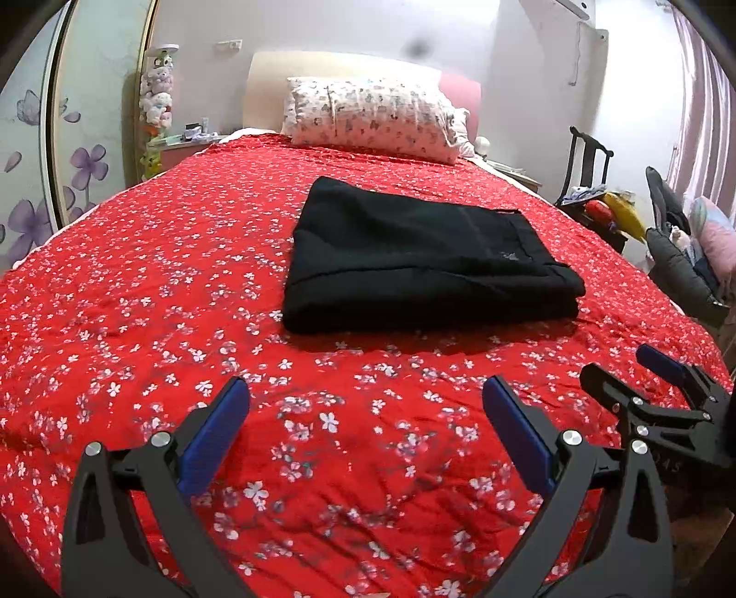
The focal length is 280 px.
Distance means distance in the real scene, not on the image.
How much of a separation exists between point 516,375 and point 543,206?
0.90 meters

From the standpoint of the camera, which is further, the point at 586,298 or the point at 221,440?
the point at 586,298

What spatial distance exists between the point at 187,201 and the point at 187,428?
1.572ft

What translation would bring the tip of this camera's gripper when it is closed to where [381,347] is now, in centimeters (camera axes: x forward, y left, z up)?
(6.9, -1.0, 0.3)

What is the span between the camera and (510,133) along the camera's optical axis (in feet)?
5.24

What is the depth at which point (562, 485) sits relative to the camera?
1.79 inches

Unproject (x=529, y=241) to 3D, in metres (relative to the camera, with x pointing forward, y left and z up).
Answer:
(0.315, -0.208, 0.077)

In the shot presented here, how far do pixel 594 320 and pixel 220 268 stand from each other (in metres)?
0.43

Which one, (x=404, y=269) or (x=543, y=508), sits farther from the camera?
(x=404, y=269)

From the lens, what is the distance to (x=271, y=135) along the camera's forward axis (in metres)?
1.17

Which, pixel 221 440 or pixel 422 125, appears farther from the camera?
pixel 422 125

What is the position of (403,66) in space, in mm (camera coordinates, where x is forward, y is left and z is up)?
(1293, -225, 1451)

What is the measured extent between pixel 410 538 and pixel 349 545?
25 millimetres

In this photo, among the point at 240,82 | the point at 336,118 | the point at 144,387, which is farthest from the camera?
the point at 240,82

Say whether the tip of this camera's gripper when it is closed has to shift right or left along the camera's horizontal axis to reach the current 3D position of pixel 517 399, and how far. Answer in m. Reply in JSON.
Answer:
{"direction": "right", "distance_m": 0.054}

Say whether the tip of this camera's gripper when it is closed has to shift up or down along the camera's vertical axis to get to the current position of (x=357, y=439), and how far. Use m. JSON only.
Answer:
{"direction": "down", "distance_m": 0.028}

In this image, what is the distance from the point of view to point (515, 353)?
20.2cm

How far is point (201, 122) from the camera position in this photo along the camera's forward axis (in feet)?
4.38

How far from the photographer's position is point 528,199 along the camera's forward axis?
2.776 ft

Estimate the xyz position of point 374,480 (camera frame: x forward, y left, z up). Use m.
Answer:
(0.106, -0.003, -0.077)

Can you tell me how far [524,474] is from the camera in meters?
0.07

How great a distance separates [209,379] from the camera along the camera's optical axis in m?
0.14

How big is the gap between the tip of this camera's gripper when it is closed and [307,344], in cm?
7.5

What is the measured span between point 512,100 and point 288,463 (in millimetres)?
2309

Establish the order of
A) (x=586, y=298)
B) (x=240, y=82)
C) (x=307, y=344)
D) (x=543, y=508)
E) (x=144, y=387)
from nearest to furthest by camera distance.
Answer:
1. (x=543, y=508)
2. (x=144, y=387)
3. (x=307, y=344)
4. (x=586, y=298)
5. (x=240, y=82)

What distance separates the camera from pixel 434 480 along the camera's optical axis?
106 millimetres

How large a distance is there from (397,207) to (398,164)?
0.68m
